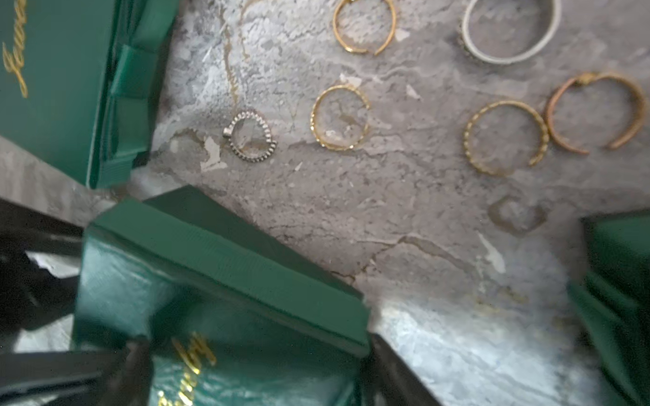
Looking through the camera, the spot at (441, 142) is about 11.0 centimeters away.
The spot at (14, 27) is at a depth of 8.8 centimeters.
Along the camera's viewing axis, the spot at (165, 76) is 12.0 centimeters out.
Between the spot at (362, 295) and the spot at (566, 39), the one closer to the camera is the spot at (566, 39).
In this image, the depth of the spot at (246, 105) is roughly 11.7 centimeters.
